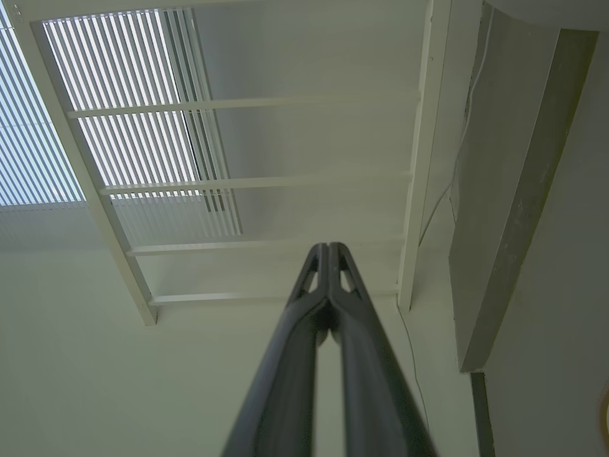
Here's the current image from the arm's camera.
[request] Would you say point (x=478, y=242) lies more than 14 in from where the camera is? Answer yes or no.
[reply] Yes
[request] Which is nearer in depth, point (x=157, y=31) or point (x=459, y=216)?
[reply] Point (x=157, y=31)
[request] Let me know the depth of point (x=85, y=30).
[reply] 28.8 in
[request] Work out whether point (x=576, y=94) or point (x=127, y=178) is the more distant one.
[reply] Point (x=127, y=178)
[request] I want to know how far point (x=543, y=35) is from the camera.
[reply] 20.3 in
